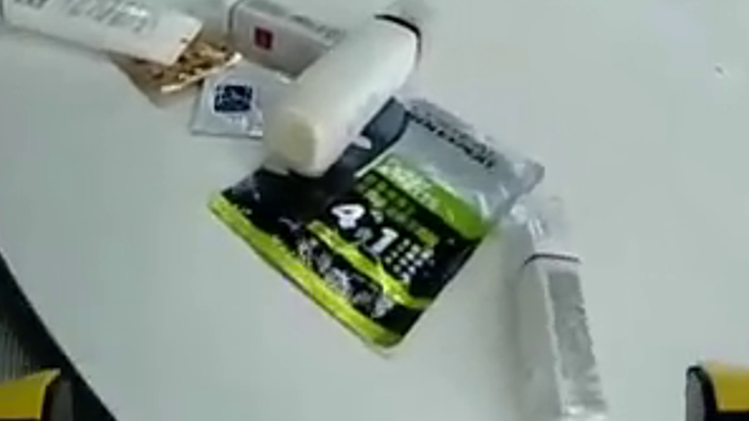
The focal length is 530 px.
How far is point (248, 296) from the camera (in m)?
0.22
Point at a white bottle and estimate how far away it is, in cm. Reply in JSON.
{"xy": [346, 86], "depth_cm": 28.1}
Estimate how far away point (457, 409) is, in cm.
19.9
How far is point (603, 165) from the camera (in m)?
0.33
